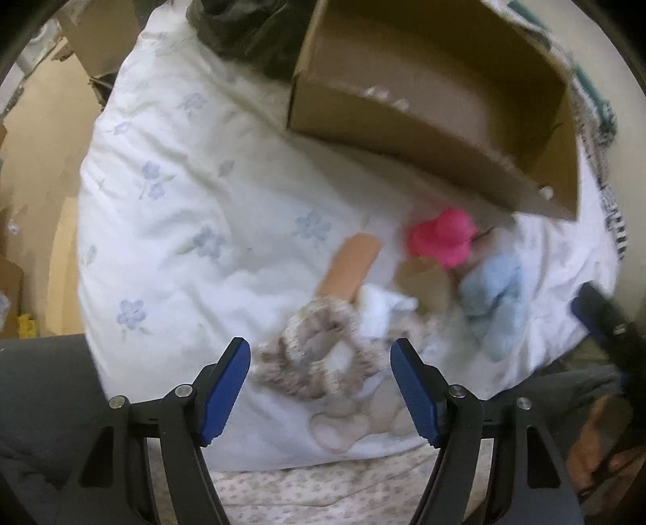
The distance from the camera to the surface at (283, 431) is 0.15 m.
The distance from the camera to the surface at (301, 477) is 0.18 m.
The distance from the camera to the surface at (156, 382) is 0.13 m.
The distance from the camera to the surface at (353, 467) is 0.19 m.
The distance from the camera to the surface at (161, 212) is 0.15 m.
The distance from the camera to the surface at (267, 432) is 0.15 m.
